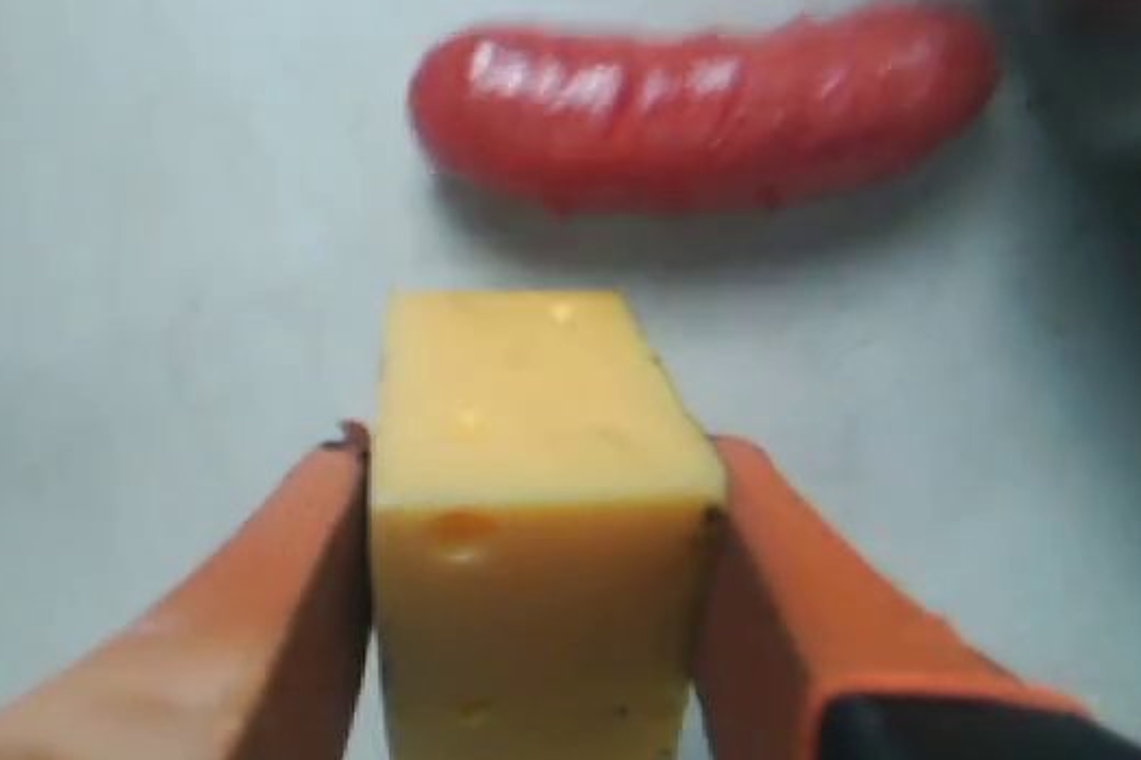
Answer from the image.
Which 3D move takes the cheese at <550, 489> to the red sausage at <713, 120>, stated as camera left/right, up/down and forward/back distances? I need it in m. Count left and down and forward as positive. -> -0.025, -0.041, 0.062
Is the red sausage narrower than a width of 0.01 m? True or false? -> false
